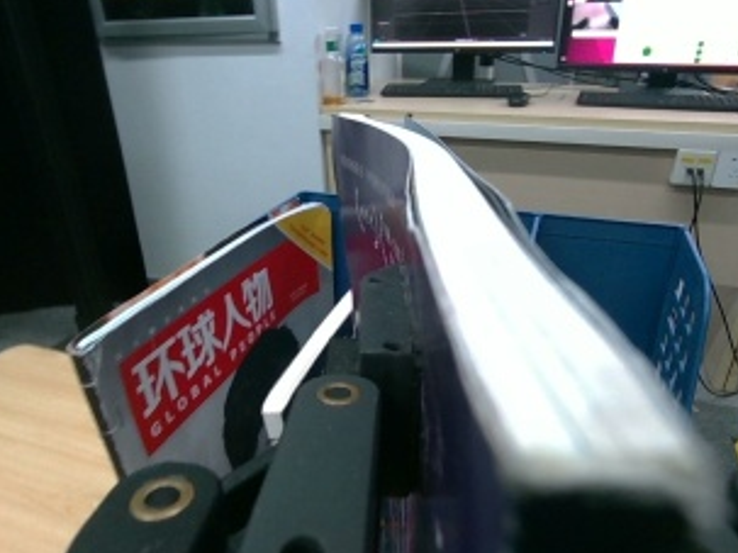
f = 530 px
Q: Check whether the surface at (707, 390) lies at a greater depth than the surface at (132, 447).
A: yep
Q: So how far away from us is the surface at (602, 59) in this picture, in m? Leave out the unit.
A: 1.54
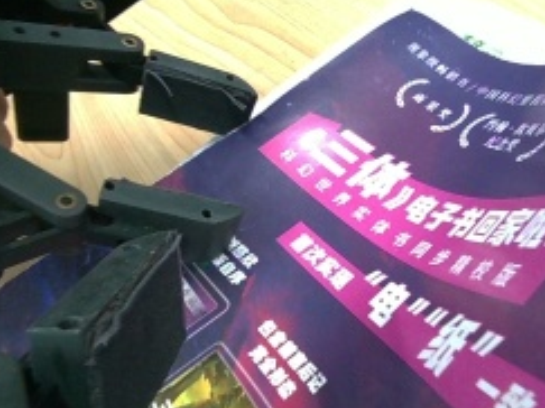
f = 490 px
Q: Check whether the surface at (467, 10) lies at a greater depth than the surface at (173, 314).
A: yep
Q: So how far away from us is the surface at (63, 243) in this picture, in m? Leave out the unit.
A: 0.14
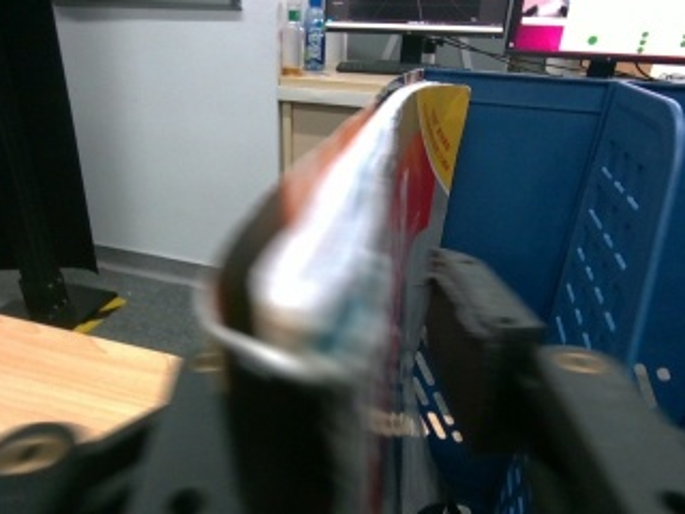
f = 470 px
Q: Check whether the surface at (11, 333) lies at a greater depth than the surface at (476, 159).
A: yep
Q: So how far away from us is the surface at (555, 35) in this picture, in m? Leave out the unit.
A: 1.43
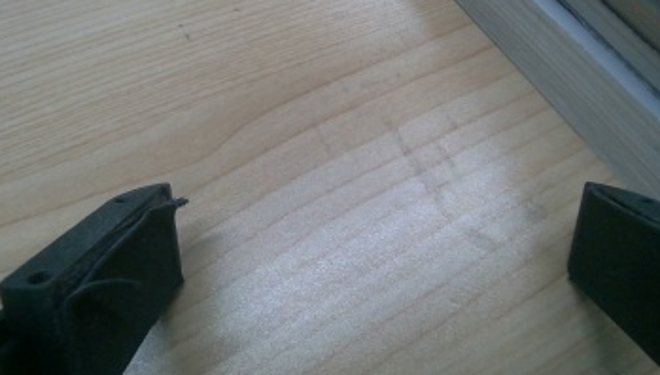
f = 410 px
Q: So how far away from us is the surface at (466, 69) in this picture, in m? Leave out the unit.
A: 0.12
